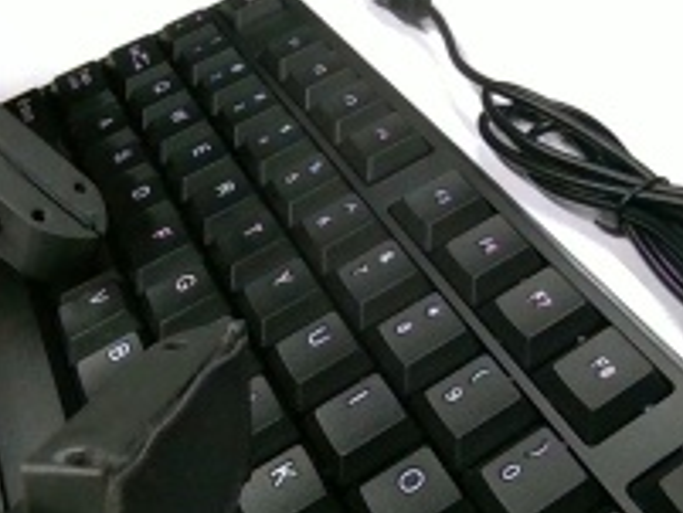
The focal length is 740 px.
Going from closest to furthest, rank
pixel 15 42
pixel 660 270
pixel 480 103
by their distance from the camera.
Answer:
pixel 660 270 → pixel 480 103 → pixel 15 42

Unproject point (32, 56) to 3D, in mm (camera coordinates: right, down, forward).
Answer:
(-114, -74, 300)

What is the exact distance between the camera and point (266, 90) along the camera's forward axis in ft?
0.707

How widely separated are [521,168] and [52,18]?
8.54 inches

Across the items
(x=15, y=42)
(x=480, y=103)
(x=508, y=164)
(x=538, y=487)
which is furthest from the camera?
(x=15, y=42)

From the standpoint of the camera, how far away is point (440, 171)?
0.584 feet

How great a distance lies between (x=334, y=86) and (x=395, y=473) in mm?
119

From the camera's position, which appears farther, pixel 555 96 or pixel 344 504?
pixel 555 96

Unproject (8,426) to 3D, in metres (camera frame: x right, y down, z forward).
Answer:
(-0.068, 0.036, 0.162)

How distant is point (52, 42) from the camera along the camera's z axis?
303 millimetres

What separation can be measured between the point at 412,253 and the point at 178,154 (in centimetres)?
7.7

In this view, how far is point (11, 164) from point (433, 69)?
127 millimetres

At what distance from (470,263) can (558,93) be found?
91mm

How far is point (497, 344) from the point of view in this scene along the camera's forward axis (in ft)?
0.464

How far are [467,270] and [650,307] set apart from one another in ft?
0.148

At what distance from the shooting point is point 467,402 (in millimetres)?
131

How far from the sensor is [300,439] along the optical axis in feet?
0.455

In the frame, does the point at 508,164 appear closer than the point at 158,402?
No

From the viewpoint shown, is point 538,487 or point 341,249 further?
point 341,249

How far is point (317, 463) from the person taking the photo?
0.453 feet

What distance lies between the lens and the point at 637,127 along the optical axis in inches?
7.87

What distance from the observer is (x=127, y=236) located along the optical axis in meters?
0.190

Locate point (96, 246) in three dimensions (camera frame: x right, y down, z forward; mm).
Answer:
(-54, -2, 175)
